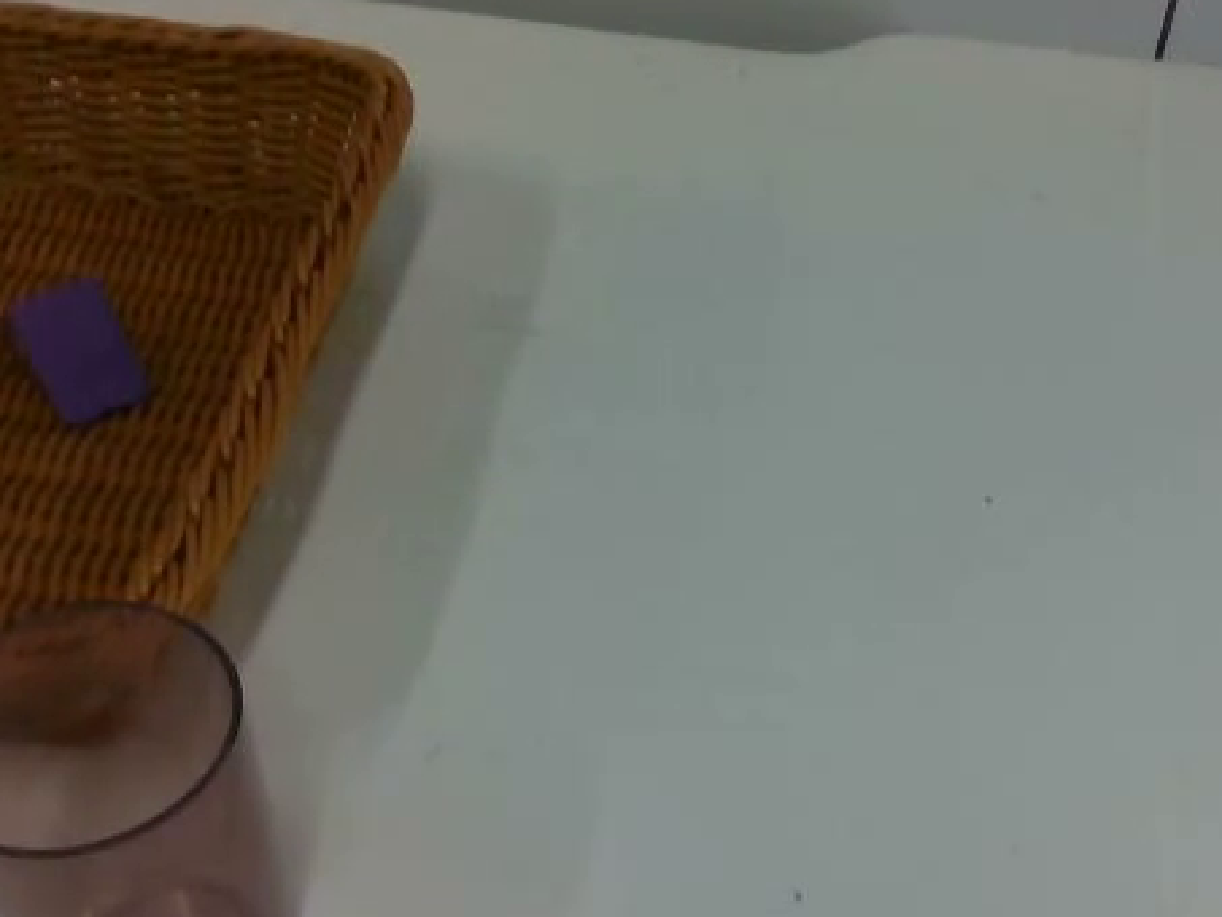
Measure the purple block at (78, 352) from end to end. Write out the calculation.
Physical size ~ 4.3 cm
Edges: (46, 290), (109, 412)
Size in pixels = sqrt((109 - 46)**2 + (412 - 290)**2) = 137 px
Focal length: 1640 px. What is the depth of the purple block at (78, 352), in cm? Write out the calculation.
Distance = focal length * physical size / size in pixels = 1640 * 4.3 / 137 = 51.5 cm
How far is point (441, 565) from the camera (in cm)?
51.5
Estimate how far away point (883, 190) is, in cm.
65.9
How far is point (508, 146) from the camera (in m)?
0.667
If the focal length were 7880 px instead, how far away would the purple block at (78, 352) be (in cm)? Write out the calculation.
Distance = focal length * physical size / size in pixels = 7880 * 4.3 / 137 = 247.3 cm
